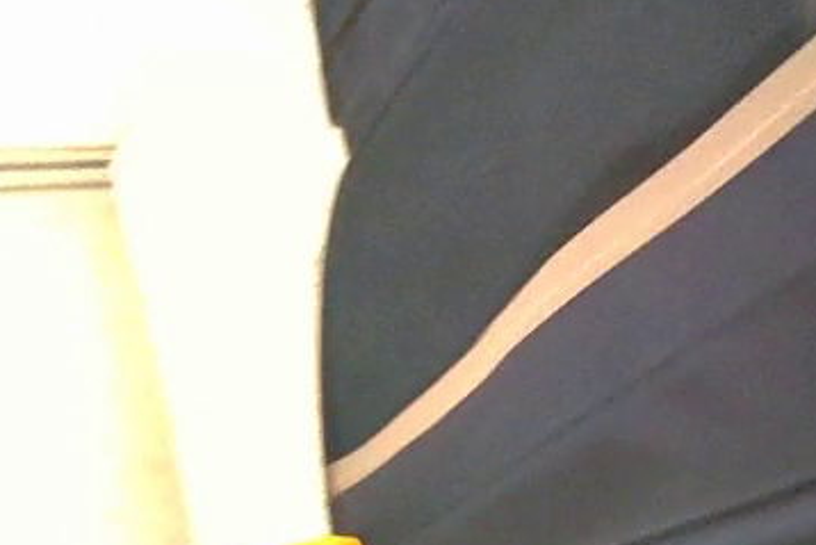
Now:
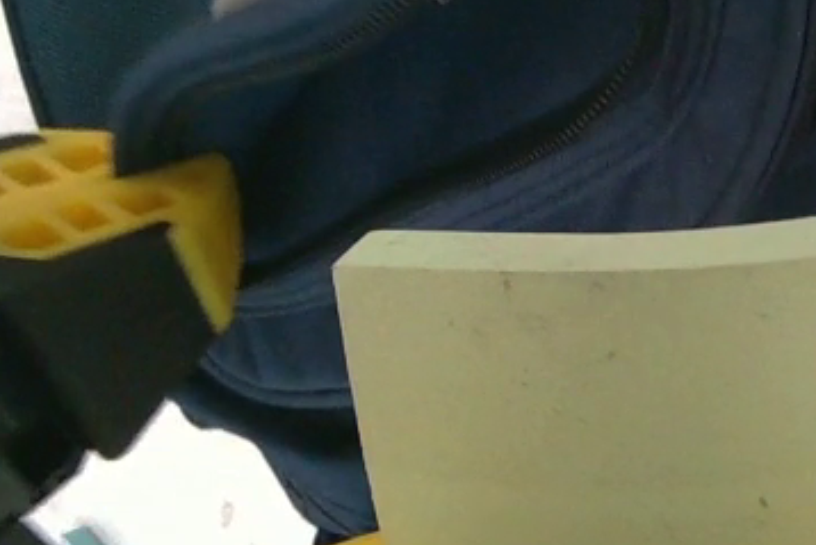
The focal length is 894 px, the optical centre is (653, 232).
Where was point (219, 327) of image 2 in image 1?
moved
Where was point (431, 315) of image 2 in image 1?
moved
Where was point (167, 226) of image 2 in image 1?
moved
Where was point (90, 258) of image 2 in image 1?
moved
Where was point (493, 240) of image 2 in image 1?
moved
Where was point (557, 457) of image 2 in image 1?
out of view
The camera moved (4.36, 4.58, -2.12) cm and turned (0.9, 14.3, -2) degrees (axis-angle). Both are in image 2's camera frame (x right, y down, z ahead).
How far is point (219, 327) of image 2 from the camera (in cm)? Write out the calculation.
In image 1: it moved, so can't triangulate
Depth ~ 16.9 cm
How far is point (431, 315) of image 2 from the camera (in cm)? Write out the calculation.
In image 1: it moved, so can't triangulate
Depth ~ 7.5 cm
